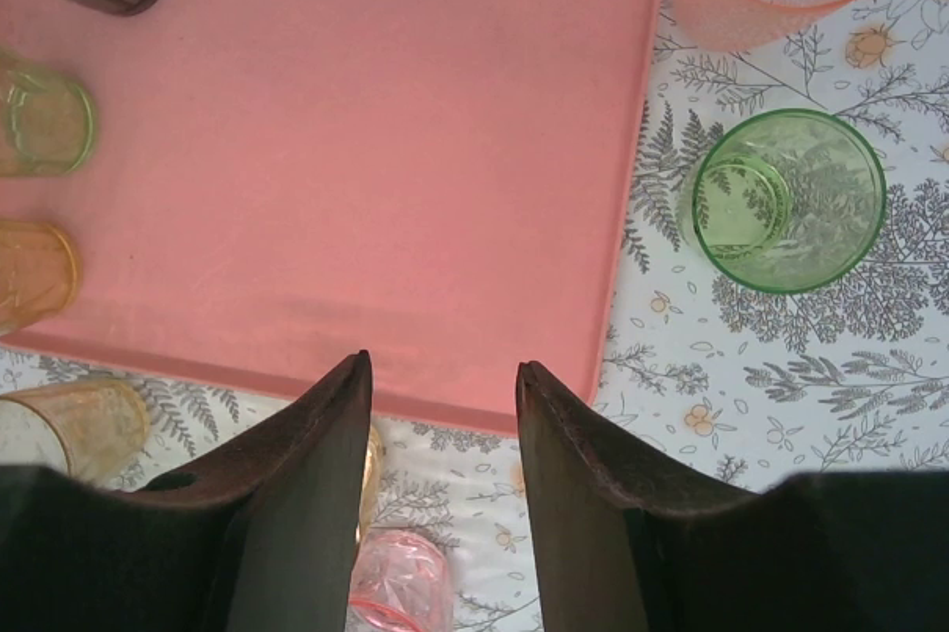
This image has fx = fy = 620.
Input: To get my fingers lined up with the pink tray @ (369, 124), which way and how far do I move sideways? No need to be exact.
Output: 0.04 m left
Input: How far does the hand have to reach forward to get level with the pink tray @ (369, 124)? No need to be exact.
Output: 0.21 m
